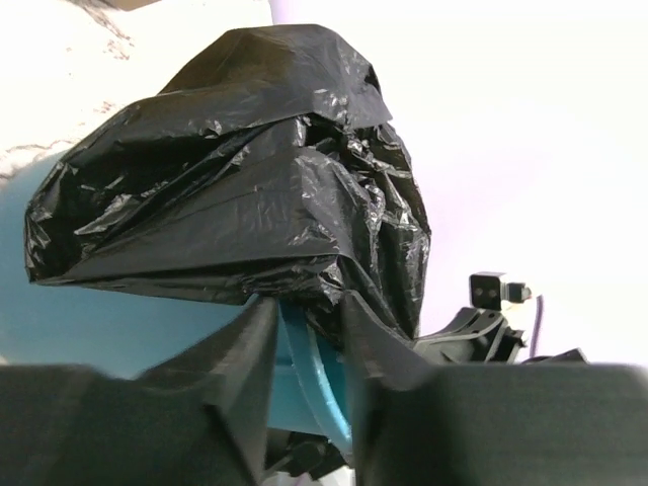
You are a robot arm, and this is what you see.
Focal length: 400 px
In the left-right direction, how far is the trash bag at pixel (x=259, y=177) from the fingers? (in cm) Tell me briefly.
Looks like 1.9 cm to the left.
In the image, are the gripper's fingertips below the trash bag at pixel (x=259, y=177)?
Yes.
